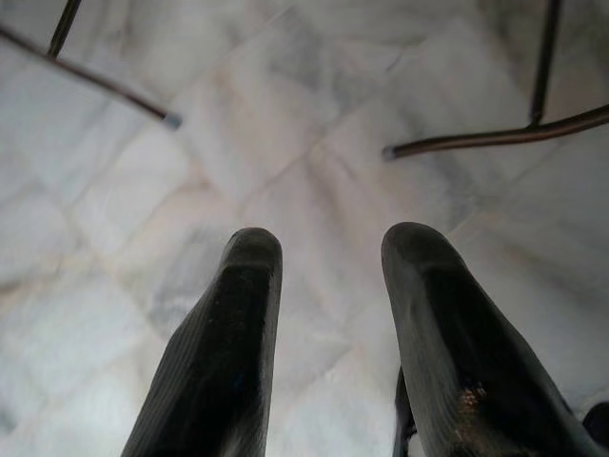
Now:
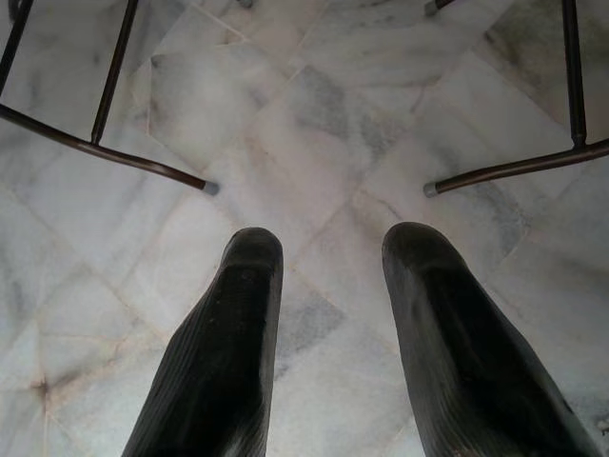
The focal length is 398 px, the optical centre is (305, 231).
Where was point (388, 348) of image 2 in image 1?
[319, 303]
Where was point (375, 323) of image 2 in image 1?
[311, 276]
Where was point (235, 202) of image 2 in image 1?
[194, 139]
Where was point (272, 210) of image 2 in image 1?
[230, 153]
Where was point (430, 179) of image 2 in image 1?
[391, 142]
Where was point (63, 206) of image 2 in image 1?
[22, 119]
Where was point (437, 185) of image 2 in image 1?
[397, 149]
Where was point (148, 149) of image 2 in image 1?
[116, 73]
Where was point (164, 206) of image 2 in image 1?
[123, 133]
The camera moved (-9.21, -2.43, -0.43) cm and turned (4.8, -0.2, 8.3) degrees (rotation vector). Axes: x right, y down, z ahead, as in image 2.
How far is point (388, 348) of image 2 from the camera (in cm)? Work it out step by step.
Same point in image 1: (319, 303)
Lens distortion: small
Without the rotation = (319, 303) rotated by (-4.8, 0.2, -8.3) degrees = (334, 335)
Shift in x = 334 - 388 = -54 px
Pixels from centre = 334 - 305 = 29 px
Depth = (focal length · move right - pixels from centre · move ahead) / shift = (398 · (-9.21) - 29 · (-0.43)) / (-54) = (-3665.58 - (-12.47)) / (-54) = -3653.11 / (-54) = 67.7 cm
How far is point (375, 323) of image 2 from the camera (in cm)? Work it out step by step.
Same point in image 1: (311, 276)
Lens distortion: small
Without the rotation = (311, 276) rotated by (-4.8, 0.2, -8.3) degrees = (321, 309)
Shift in x = 321 - 375 = -54 px
Pixels from centre = 321 - 305 = 16 px
Depth = (focal length · move right - pixels from centre · move ahead) / shift = (398 · (-9.21) - 16 · (-0.43)) / (-54) = (-3665.58 - (-6.88)) / (-54) = -3658.7 / (-54) = 67.8 cm
